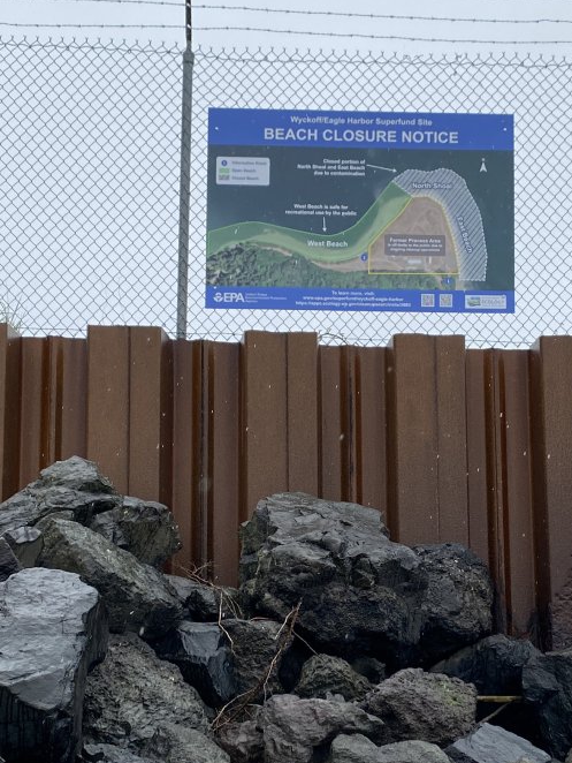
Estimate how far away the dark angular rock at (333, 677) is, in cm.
522.3
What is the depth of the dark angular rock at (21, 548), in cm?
499.6
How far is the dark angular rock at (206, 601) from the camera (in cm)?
570.7
